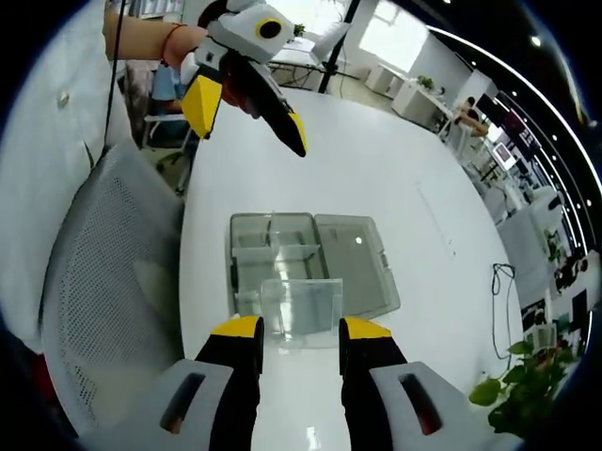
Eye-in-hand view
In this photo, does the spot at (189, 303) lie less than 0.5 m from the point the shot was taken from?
yes
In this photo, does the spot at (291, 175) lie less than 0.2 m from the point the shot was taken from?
no
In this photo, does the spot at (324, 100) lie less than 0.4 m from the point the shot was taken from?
no
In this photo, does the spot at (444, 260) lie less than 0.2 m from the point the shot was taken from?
no
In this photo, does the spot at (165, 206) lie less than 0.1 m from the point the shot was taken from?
no
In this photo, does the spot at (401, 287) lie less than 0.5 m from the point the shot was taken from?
yes
